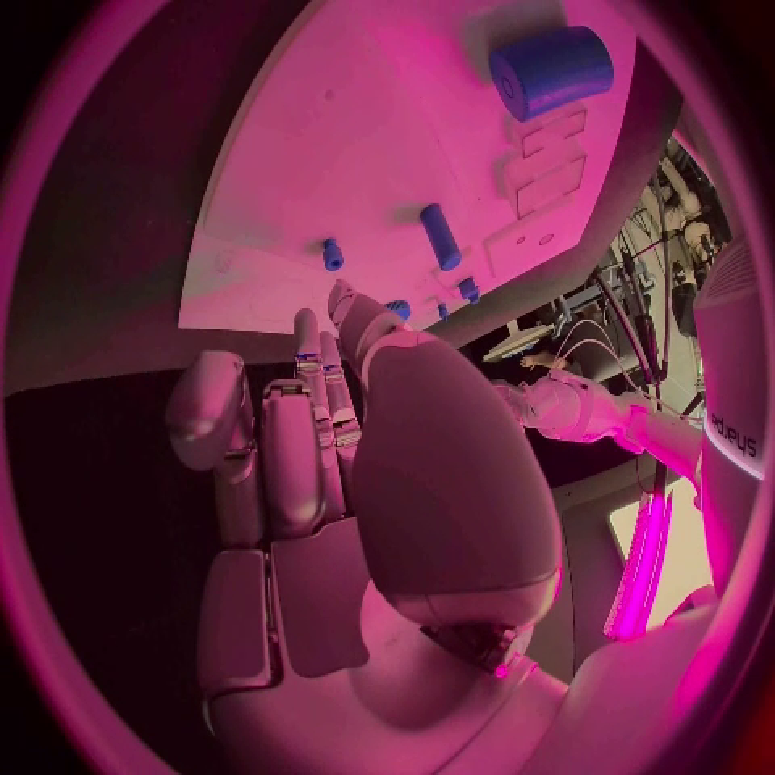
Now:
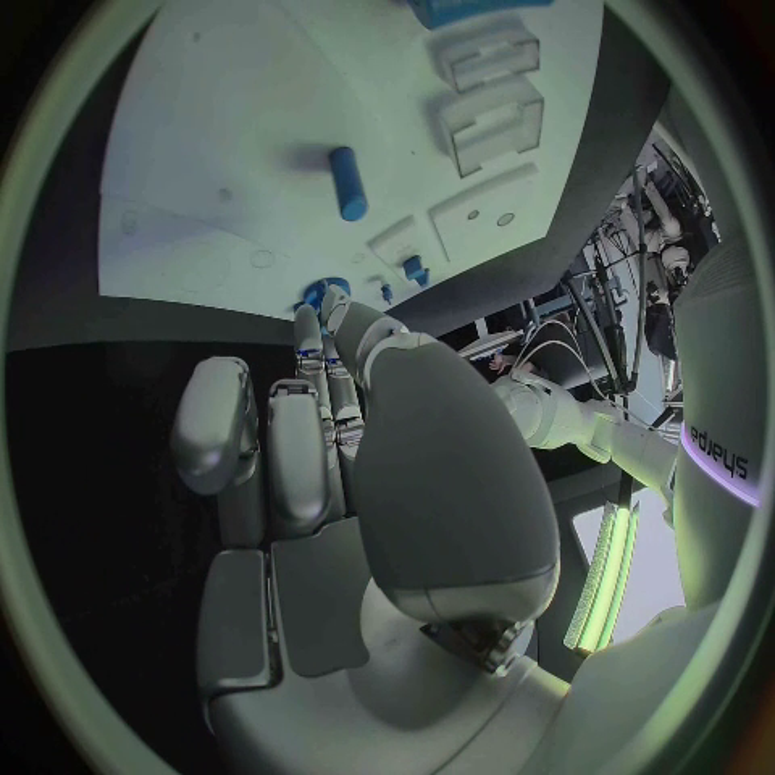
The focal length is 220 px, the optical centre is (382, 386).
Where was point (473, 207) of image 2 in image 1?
[521, 234]
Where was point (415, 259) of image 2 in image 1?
[469, 280]
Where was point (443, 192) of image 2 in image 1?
[497, 226]
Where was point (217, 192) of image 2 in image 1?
[318, 238]
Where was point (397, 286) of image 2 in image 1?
[451, 303]
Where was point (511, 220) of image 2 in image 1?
[550, 239]
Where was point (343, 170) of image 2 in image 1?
[437, 227]
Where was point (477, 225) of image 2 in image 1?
[522, 247]
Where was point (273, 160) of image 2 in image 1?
[372, 212]
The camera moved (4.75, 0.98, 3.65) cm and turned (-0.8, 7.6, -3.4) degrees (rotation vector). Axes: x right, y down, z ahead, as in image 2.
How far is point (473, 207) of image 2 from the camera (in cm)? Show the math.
Same point in image 1: (521, 234)
Lens distortion: too large to triangulate
Depth by eye ≈ 17.6 cm
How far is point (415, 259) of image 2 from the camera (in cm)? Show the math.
Same point in image 1: (469, 280)
Lens distortion: too large to triangulate
Depth by eye ≈ 23.7 cm
